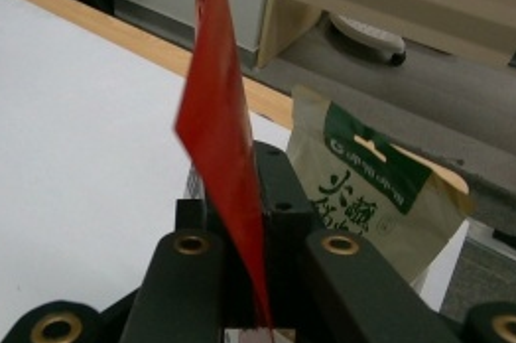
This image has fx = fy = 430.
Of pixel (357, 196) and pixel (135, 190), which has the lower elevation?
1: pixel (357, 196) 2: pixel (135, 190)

2

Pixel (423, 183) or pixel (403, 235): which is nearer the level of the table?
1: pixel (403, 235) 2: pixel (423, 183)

1

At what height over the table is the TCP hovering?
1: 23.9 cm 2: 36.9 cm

1

